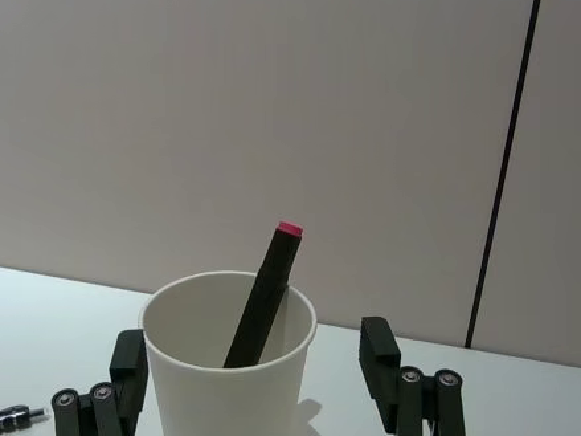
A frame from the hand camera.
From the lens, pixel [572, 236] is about 38 cm away.
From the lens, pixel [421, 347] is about 43 cm away.
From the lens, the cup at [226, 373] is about 22 cm away.
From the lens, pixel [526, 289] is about 40 cm away.
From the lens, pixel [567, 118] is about 35 cm away.
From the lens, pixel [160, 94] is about 40 cm away.
